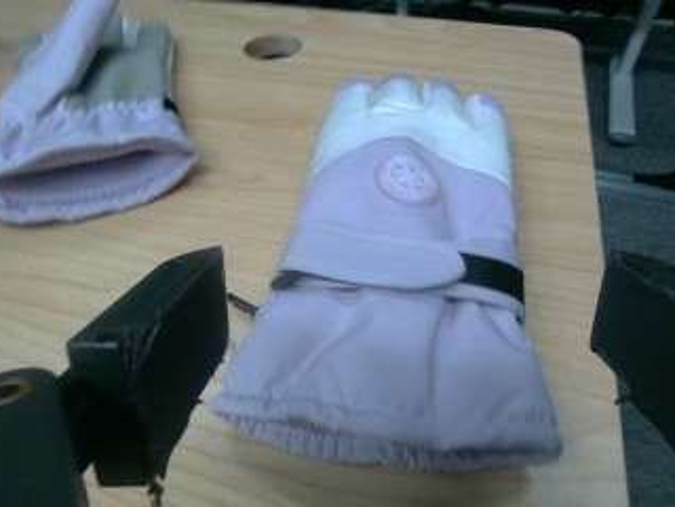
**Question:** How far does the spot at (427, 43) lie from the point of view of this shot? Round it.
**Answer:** 0.38 meters

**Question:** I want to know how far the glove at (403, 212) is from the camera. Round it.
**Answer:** 0.19 meters

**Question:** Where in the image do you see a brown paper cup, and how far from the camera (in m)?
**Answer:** Brown paper cup not found

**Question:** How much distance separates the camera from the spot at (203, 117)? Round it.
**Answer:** 0.32 meters

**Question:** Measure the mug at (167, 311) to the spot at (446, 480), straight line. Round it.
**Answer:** Not in the image

